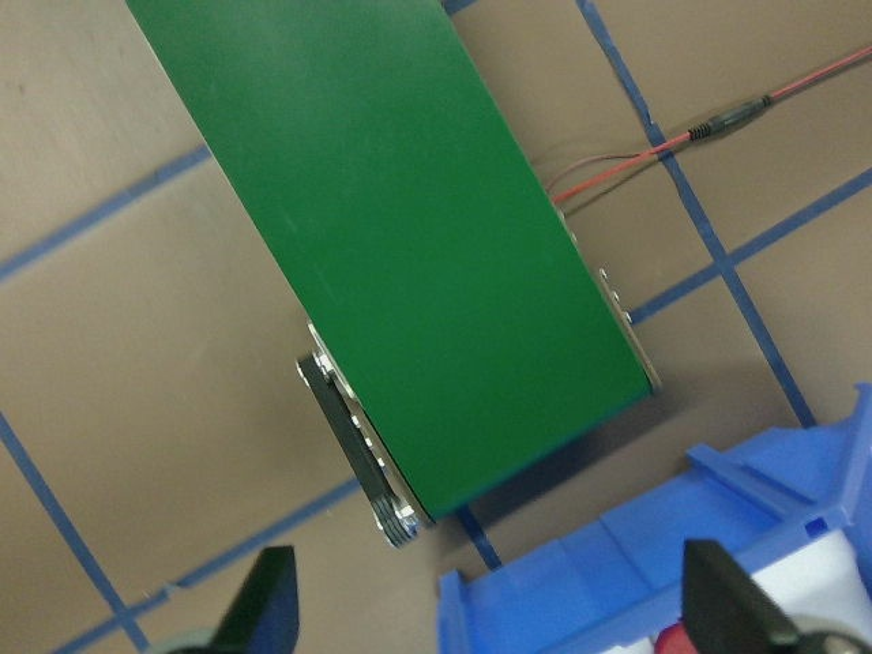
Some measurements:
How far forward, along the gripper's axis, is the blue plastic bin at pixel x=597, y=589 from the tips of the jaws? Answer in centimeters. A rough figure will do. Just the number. 18
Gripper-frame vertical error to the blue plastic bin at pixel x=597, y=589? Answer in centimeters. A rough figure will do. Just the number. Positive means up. -11
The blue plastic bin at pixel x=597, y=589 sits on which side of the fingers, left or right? right
